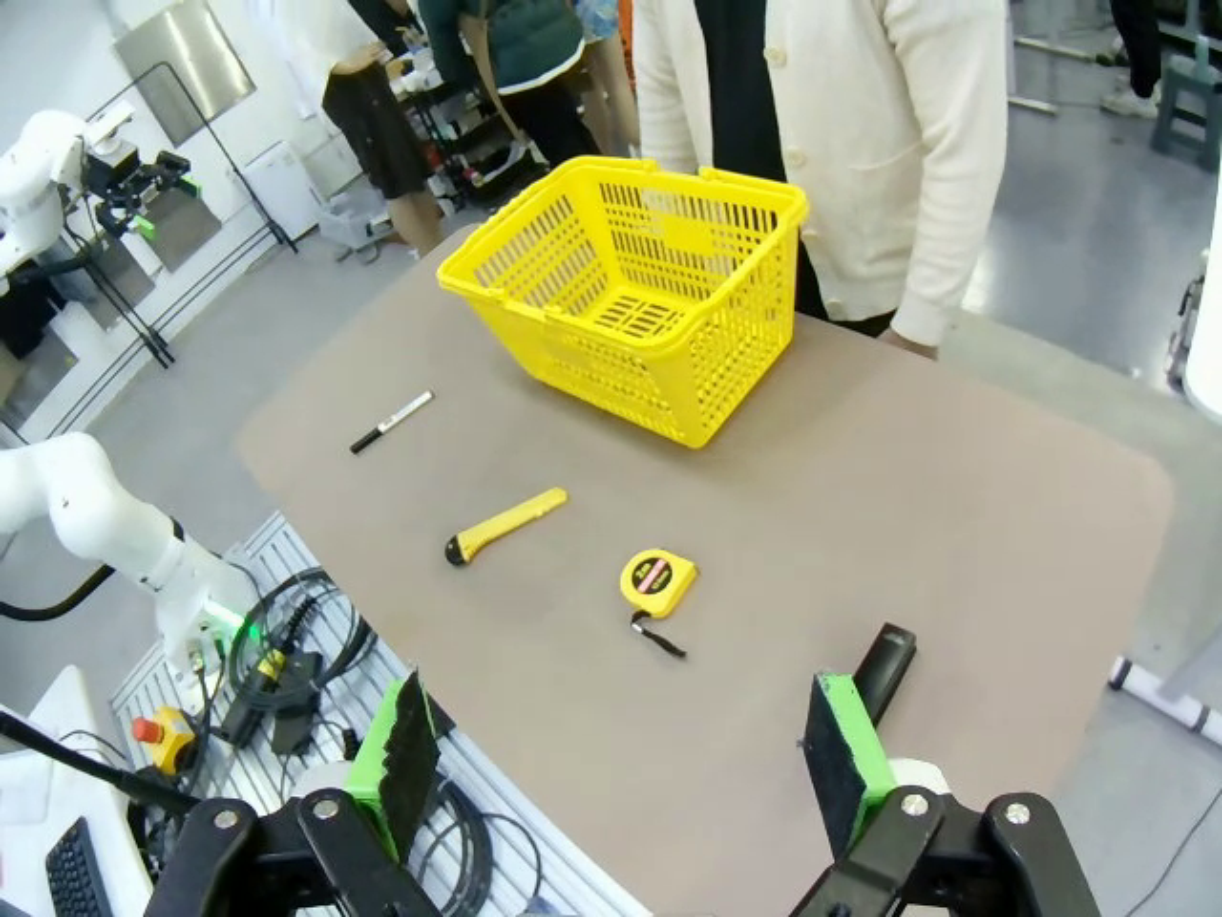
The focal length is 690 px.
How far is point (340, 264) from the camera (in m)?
3.452
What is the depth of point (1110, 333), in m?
1.686
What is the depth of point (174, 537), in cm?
86.4
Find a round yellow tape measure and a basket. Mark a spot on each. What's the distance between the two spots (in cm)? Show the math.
Round yellow tape measure: at (655, 577), depth ≈ 62.4 cm
Basket: at (634, 281), depth ≈ 90.8 cm
Difference across the image ≈ 35.2 cm
Depth difference = 90.8 − 62.4 = 28.4 cm
Straight-line distance = √(difference across the image² + depth difference²) = √(35.2² + 28.4²) = 45.2 cm
